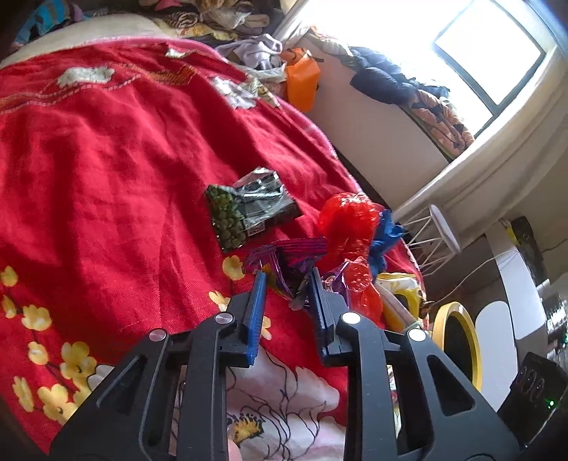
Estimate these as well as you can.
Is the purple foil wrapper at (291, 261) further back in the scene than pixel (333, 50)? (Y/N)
N

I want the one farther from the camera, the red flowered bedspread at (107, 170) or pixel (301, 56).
Pixel (301, 56)

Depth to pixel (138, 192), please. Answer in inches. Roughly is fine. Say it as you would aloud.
Five inches

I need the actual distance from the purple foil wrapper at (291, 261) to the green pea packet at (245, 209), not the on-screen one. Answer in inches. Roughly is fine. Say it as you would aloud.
Two inches

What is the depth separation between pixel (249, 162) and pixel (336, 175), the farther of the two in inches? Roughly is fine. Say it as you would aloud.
Three inches

